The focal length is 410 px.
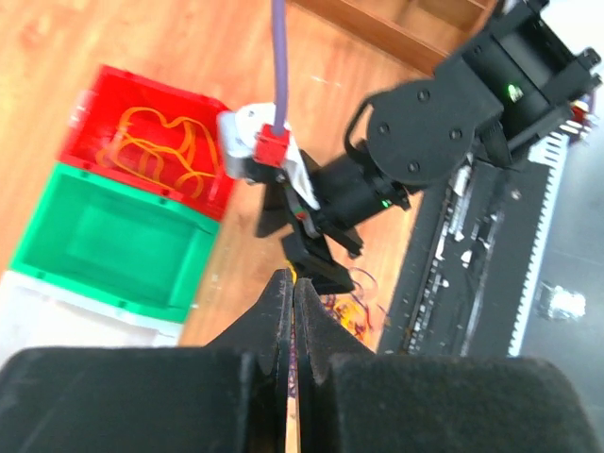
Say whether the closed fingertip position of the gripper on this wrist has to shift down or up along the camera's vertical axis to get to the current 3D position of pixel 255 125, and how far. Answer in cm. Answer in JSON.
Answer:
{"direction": "up", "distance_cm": 8.3}

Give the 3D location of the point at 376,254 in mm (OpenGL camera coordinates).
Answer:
(92, -35, -508)

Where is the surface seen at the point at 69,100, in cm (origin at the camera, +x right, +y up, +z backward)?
(-30.0, 16.3, -51.8)

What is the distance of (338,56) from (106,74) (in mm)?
292

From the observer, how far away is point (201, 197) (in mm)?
500

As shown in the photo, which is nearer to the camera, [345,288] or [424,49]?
[345,288]

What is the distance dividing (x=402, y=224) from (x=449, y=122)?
12.21 inches

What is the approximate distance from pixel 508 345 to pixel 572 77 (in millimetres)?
353

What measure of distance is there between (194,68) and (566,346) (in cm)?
58.8

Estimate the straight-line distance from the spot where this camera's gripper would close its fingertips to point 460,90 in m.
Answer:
0.139

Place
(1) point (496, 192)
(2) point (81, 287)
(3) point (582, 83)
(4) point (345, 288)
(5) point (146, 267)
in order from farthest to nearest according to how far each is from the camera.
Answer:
(1) point (496, 192), (5) point (146, 267), (2) point (81, 287), (4) point (345, 288), (3) point (582, 83)

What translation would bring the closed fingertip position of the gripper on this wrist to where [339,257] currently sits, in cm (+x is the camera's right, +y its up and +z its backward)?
(4.9, -1.8, -35.5)

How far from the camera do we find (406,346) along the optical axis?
0.494 m

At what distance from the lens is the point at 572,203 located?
1.748ft

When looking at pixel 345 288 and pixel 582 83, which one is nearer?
pixel 582 83

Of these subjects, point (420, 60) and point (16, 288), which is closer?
point (16, 288)

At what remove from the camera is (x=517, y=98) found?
10.40 inches

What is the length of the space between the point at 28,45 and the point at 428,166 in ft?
1.854

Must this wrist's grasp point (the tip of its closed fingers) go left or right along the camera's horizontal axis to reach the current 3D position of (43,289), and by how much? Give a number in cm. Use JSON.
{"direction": "left", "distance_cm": 25.7}

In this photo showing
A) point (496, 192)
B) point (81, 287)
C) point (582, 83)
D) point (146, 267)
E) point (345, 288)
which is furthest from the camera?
point (496, 192)

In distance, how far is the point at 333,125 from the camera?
53.3 centimetres

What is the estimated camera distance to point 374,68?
0.550 metres

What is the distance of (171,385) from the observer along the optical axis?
3.2 cm

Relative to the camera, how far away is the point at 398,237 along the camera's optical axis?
0.514 metres

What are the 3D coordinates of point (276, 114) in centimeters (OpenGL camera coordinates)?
(-1.6, 6.8, -24.8)

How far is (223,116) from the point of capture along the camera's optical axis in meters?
0.266

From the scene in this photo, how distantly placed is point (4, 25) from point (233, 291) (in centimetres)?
46.5
